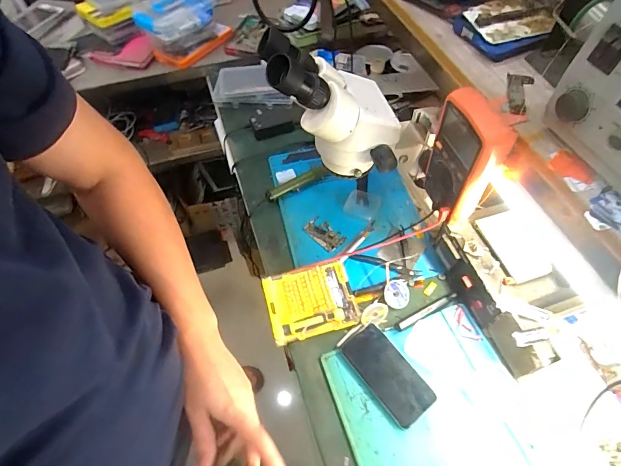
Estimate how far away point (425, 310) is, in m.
0.594
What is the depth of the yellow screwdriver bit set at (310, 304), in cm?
59.8
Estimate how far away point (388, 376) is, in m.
0.542
